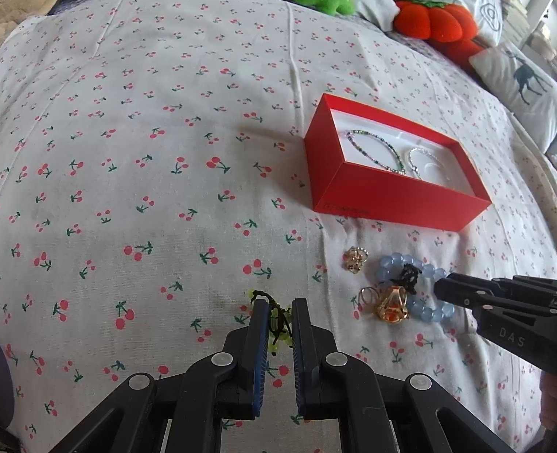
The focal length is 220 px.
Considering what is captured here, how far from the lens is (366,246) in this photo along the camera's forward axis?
0.211 metres

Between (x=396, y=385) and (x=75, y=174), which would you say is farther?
(x=75, y=174)

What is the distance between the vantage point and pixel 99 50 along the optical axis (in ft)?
0.875

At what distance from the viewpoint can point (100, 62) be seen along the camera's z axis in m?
0.250

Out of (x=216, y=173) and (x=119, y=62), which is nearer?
(x=216, y=173)

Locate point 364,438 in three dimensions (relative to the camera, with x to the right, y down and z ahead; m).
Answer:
(0.019, 0.048, 0.044)

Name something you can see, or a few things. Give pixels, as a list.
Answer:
- green bead bracelet (278, 326)
- deer pillow (524, 78)

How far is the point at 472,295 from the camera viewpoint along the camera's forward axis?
155 millimetres

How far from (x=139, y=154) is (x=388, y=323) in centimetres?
23.3

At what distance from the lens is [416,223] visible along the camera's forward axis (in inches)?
9.12

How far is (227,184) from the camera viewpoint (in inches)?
7.74

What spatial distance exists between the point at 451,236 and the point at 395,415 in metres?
0.243

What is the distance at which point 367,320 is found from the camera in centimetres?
17.6

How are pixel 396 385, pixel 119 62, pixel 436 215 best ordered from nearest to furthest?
pixel 396 385 < pixel 436 215 < pixel 119 62

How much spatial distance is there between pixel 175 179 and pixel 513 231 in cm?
44.3

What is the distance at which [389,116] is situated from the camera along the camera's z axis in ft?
0.771

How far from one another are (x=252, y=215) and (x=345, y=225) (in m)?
0.078

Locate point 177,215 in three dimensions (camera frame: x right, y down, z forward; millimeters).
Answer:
(-70, -8, 176)
